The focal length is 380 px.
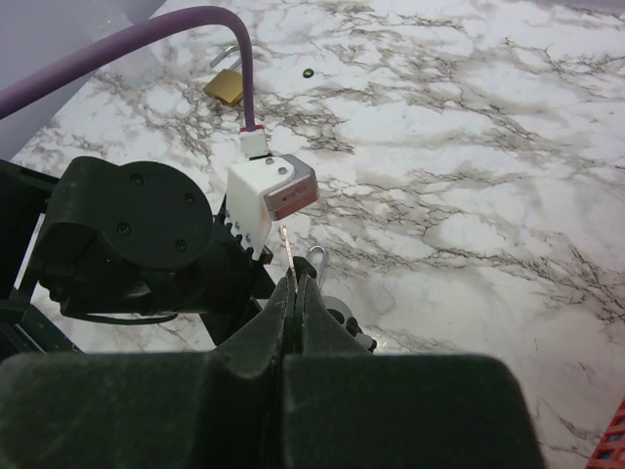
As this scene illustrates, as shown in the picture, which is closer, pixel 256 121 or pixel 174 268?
pixel 174 268

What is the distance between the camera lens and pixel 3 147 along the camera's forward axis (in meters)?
0.655

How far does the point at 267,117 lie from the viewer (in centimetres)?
54.9

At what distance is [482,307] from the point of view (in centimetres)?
36.6

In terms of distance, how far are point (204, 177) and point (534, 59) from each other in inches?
18.02

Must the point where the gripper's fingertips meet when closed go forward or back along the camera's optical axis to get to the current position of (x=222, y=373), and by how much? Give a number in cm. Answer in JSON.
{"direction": "back", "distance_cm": 10.8}

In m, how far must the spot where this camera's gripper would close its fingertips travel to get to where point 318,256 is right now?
0.283

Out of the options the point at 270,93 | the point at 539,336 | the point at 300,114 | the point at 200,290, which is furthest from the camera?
the point at 270,93

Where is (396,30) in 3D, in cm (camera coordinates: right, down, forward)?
(12.2, -30.6, 56.7)

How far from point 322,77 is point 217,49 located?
219 mm

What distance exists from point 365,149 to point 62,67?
1.241ft

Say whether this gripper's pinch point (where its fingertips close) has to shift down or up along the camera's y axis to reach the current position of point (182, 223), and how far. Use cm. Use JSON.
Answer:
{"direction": "up", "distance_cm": 2.6}

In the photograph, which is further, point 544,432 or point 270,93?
point 270,93

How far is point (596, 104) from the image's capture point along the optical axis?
0.434m

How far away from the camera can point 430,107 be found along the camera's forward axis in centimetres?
48.8

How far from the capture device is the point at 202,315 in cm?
31.6

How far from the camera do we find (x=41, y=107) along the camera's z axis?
68.0 cm

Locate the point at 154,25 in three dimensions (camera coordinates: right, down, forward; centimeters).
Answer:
(-6.7, -8.8, 15.9)

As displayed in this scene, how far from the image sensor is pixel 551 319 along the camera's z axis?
0.348 metres

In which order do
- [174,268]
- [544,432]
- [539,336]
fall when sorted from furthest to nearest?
[539,336]
[544,432]
[174,268]

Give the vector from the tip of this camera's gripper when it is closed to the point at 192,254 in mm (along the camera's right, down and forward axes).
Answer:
(-54, -11, 41)

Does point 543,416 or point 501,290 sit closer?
point 543,416

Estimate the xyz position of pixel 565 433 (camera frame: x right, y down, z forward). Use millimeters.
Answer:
(204, 160, 308)

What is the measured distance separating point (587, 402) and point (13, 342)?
24.42 inches

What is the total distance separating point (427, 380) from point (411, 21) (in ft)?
2.117

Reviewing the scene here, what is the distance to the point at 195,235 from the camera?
193 mm

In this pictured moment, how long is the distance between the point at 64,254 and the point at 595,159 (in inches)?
19.04
